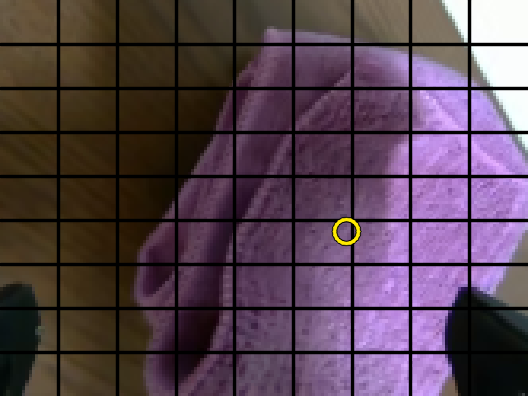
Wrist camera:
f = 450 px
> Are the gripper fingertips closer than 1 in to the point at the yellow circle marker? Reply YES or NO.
NO.
